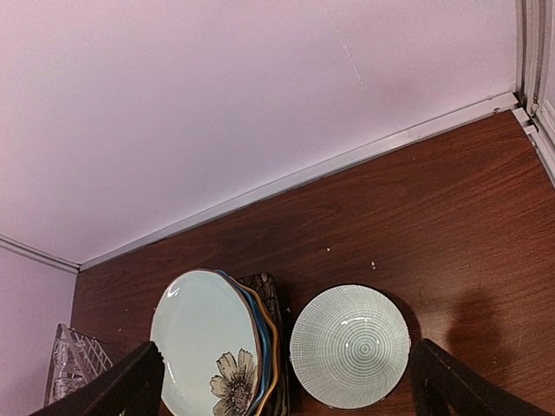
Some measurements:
Estimate the camera's range to pixel 335,394. Report lengths in mm. Leave out the unit. 216
Distance of pixel 339,148 from the lens in mm? Leave out the unit. 384
how far between pixel 349,213 and pixel 339,148
Report lengths in mm. Leave out the unit. 96
Identify whichever of pixel 257,347 and pixel 176,376 lies farther from the camera. pixel 176,376
Could you figure out which of pixel 282,60 and pixel 279,256 is farther away? pixel 279,256
Pixel 349,213 closer than 200 mm to the lens? no
how far pixel 282,60 from pixel 257,347
Report lengths in mm. Leave out the unit. 276
